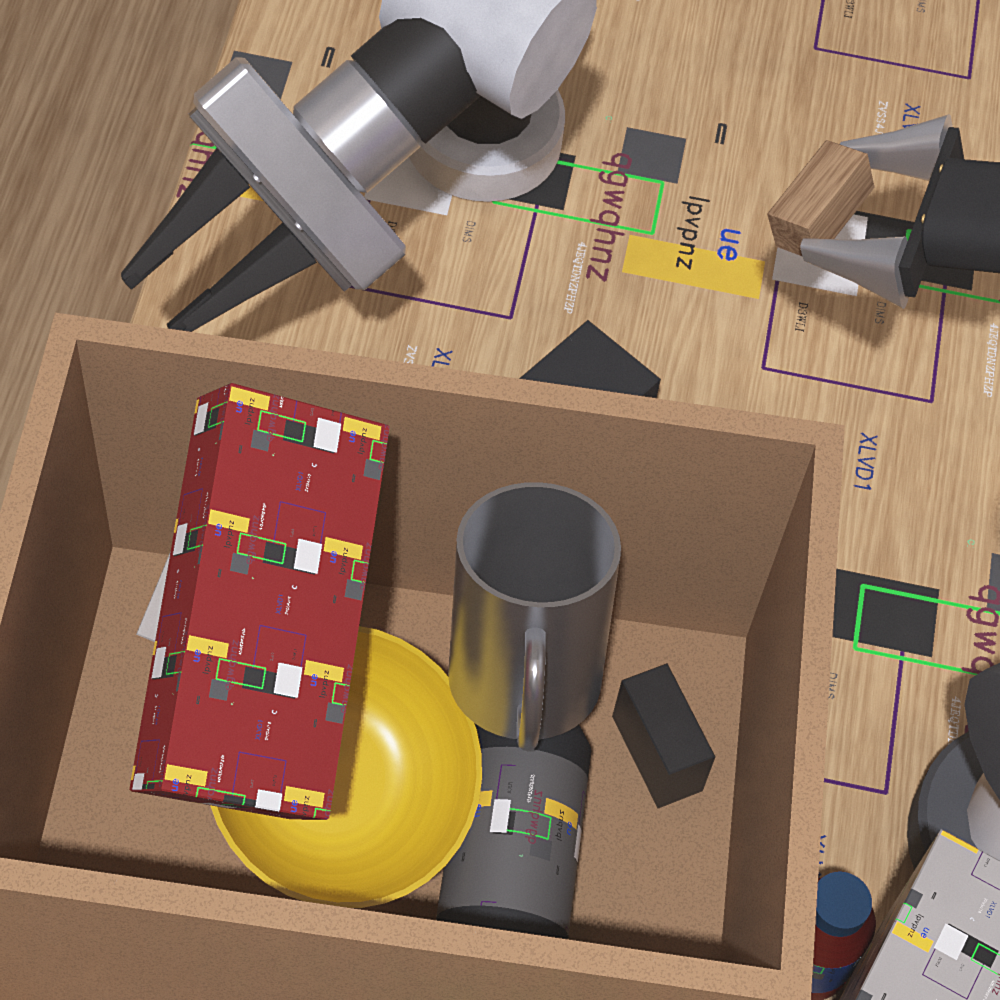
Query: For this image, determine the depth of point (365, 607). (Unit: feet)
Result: About 4.3 feet
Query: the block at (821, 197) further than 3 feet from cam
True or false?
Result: True
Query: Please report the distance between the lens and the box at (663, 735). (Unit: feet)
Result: About 4.0 feet
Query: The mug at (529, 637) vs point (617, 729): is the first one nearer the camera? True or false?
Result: True
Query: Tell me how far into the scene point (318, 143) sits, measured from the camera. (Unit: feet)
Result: About 3.8 feet
